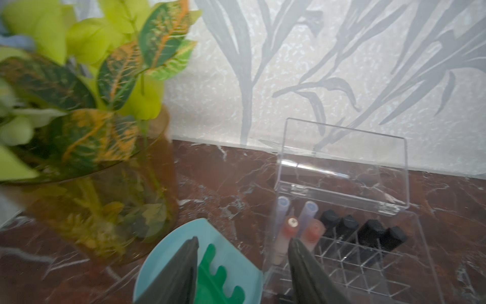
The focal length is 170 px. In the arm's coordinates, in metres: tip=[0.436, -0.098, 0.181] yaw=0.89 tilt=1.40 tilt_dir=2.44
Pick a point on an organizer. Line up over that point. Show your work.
Organizer: pixel (381, 274)
Going straight down, the gripper lands: below the picture
Offset right in the picture ≈ 0.227 m
Offset up in the picture ≈ 0.052 m
Picture right, in the arm's axes = (cos(yaw), sin(yaw)) = (cos(0.89), sin(0.89)) = (0.629, 0.777)
Picture up, in the arm's axes = (-sin(yaw), cos(yaw)) = (-0.777, 0.629)
Move = offset right × picture right + offset up × picture up = 0.227 × (0.629, 0.777) + 0.052 × (-0.777, 0.629) = (0.102, 0.209) m
Goal = tip + move = (0.436, -0.098) + (0.102, 0.209) = (0.538, 0.111) m
Distance to move = √(0.102² + 0.209²) = 0.233 m
Lined up before moving (within 0.02 m)? 0.233 ≥ 0.02, so no
